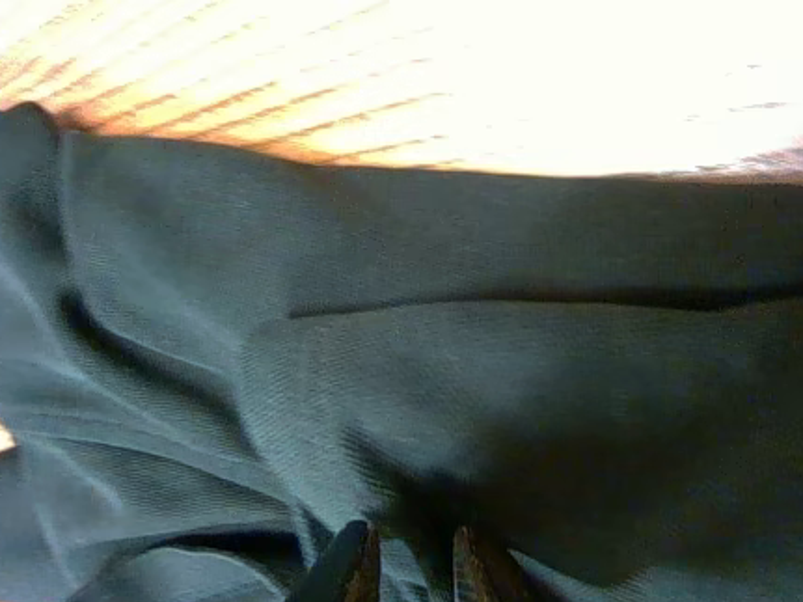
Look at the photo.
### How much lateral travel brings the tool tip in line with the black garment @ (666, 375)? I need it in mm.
43 mm right

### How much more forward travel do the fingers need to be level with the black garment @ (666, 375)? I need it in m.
0.018 m

